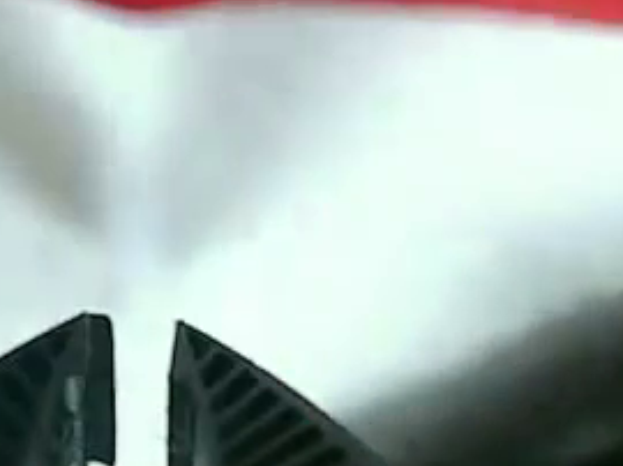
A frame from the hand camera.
Tell me the distance from the viewpoint to the point at (236,194). Answer: 12.3 centimeters
Estimate the camera's range to the point at (444,17). Answer: 10.8 centimeters
depth of the point at (418,95) Answer: 11.4 centimeters
From the camera, how far is the point at (95,40)? Answer: 11.2 centimeters
Compute the depth of the point at (614,386) in camera coordinates. Answer: 12.7 centimeters
